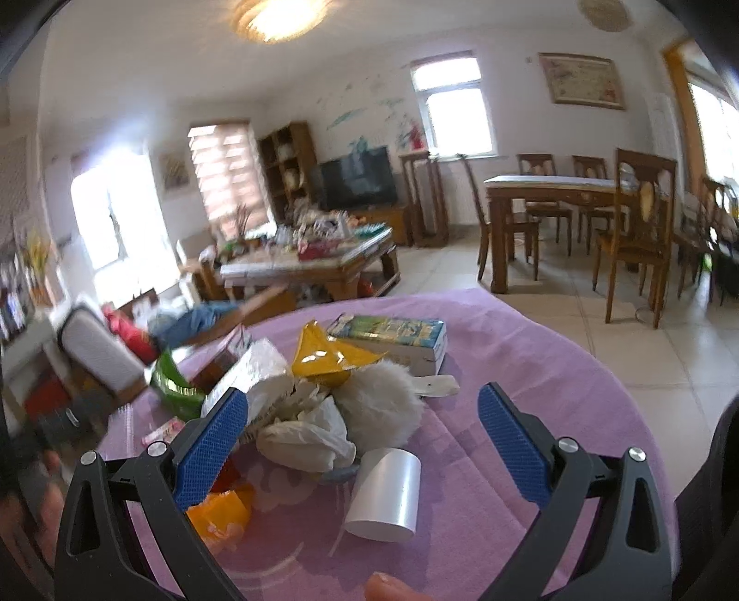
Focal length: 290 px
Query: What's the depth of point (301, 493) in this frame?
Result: 16.8 cm.
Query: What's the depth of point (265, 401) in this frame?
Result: 16.9 cm.
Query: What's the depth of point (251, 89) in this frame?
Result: 290.6 cm.
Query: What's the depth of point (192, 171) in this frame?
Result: 292.5 cm.
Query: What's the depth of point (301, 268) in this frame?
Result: 181.0 cm.
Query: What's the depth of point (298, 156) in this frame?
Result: 352.6 cm.
